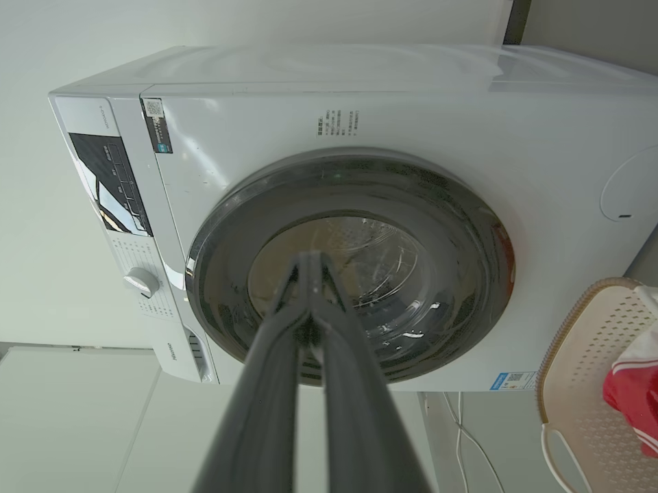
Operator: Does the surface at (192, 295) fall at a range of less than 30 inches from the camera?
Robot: yes
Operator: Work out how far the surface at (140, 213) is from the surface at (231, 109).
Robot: around 8.0 inches
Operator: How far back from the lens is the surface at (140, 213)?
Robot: around 17.7 inches
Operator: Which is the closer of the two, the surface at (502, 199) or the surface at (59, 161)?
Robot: the surface at (502, 199)
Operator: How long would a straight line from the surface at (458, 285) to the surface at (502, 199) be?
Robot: around 5.3 inches
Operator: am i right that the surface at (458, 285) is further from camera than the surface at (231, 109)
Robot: yes
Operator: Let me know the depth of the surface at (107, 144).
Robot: around 15.3 inches
